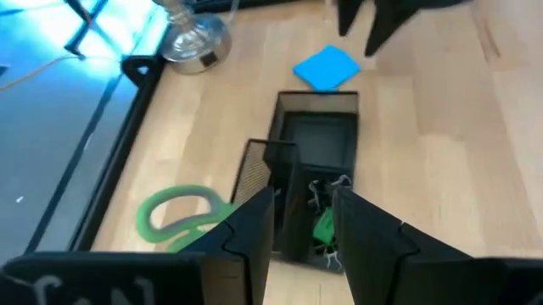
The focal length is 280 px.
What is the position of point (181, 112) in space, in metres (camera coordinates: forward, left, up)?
(0.463, 0.157, 0.073)

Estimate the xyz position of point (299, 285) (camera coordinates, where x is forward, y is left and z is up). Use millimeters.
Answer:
(294, -27, -140)

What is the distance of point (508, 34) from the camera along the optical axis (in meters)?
0.383

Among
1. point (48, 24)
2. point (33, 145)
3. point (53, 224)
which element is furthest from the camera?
point (48, 24)

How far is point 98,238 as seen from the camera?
381 millimetres

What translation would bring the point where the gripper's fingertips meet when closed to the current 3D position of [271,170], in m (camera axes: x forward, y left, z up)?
(0.201, 0.013, 0.002)

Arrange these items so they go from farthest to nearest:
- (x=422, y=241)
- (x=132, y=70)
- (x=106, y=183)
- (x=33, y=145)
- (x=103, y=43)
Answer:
(x=103, y=43), (x=33, y=145), (x=132, y=70), (x=106, y=183), (x=422, y=241)

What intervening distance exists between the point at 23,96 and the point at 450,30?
9.734 feet

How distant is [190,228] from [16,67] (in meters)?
3.327

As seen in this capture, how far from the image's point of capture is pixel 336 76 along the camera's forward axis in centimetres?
41.2

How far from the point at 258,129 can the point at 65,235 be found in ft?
5.203

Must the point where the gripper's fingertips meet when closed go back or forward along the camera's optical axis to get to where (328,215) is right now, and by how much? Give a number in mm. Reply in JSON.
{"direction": "forward", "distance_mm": 196}

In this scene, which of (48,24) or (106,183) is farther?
(48,24)

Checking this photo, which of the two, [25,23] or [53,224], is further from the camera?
[25,23]

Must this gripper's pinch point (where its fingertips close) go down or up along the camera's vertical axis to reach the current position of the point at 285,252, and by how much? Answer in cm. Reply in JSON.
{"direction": "down", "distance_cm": 7.7}

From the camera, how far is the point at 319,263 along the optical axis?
296 millimetres

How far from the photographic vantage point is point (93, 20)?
8.570 ft

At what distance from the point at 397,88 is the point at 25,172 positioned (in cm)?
230.3

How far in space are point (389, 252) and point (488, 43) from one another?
46.2 cm

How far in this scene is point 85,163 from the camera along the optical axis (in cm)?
168.4

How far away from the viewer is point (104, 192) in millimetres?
402

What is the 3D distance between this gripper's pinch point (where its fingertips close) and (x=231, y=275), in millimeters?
63

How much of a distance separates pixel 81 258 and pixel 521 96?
45.6 cm

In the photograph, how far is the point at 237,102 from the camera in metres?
0.443

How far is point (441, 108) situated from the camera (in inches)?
13.90

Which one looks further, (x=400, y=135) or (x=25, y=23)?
(x=25, y=23)

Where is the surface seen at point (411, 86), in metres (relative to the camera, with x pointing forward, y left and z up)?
(0.380, -0.191, 0.096)
